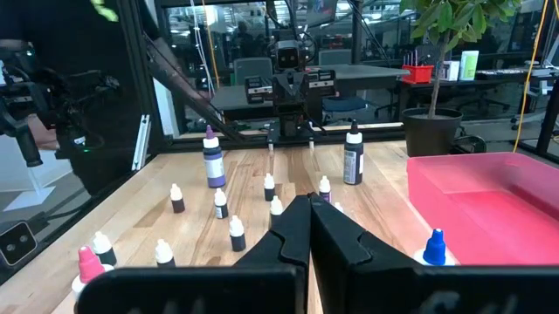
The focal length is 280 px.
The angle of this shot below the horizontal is 20°.
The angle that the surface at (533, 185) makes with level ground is 85°.
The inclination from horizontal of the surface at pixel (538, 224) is 1°.
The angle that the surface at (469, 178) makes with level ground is 87°.
